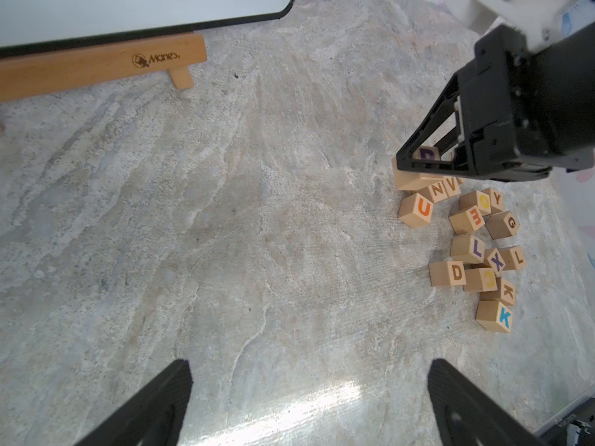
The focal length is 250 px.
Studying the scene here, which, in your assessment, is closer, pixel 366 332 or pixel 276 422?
pixel 276 422

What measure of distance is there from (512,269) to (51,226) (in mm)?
545

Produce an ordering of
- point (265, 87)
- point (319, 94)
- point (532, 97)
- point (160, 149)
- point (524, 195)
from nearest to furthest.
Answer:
point (532, 97) → point (160, 149) → point (265, 87) → point (319, 94) → point (524, 195)

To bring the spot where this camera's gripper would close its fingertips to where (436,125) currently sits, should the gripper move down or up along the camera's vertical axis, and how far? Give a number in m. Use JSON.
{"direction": "up", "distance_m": 0.120}

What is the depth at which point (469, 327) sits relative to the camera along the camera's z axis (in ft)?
1.098

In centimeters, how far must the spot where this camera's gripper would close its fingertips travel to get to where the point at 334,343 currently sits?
18.7

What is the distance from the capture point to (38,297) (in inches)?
7.76

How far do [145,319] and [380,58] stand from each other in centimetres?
45.5

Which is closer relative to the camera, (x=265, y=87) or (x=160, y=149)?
(x=160, y=149)

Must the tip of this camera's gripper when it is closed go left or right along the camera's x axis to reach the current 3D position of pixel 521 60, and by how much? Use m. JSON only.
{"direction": "right", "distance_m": 0.114}

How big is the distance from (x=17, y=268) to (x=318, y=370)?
0.261 metres

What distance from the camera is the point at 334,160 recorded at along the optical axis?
321 millimetres

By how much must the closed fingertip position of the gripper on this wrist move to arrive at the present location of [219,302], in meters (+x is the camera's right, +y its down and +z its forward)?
(-0.077, 0.018, 0.143)

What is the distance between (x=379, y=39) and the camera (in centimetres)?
40.9

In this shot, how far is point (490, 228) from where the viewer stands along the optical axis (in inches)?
15.42

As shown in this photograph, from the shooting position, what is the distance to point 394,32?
429 millimetres

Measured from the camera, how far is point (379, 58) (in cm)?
39.8

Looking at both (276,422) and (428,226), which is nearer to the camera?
(276,422)

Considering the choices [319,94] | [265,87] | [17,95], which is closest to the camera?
[17,95]

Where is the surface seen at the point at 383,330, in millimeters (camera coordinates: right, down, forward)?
(102, 120, 288)

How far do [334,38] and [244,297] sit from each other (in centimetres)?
36.5

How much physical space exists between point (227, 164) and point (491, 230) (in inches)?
16.36

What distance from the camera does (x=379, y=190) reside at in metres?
0.335

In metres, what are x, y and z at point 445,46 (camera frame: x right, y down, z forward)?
(0.289, -0.323, 0.476)

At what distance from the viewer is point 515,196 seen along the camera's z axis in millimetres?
447

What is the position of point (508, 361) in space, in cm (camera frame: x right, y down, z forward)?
(31.0, 19.1, 34.6)

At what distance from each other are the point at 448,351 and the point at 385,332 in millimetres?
103
